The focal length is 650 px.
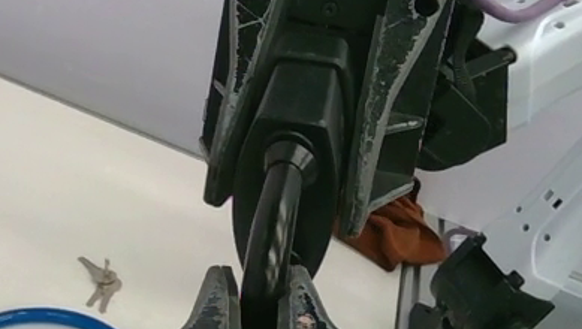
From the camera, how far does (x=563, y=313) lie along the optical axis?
0.773 m

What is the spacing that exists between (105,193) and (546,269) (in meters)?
0.433

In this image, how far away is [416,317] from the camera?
65.9 centimetres

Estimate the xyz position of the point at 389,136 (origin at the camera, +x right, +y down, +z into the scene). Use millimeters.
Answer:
(33, -9, 222)

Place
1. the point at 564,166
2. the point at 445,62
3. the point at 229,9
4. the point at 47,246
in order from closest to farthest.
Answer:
the point at 229,9 < the point at 445,62 < the point at 564,166 < the point at 47,246

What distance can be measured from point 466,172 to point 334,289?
275mm

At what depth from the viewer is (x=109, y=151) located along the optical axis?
743 mm

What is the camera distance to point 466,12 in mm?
323

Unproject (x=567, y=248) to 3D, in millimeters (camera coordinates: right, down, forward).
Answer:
(209, 65, 492)

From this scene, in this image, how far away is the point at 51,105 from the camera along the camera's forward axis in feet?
2.581

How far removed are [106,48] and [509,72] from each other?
0.629 meters

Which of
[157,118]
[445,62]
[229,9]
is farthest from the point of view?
[157,118]

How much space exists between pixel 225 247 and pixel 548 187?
319mm

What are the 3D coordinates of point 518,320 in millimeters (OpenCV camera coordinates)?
(178, 123, 505)

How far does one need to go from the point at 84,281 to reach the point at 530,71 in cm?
40.0

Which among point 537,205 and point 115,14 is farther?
point 115,14

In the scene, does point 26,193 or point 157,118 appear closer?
point 26,193

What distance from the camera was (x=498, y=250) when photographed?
51.4 centimetres

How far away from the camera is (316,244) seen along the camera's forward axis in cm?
16.1

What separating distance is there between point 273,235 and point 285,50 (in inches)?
2.73

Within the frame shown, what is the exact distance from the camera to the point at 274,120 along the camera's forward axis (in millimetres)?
150

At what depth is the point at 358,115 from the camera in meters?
0.179

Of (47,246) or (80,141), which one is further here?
(80,141)
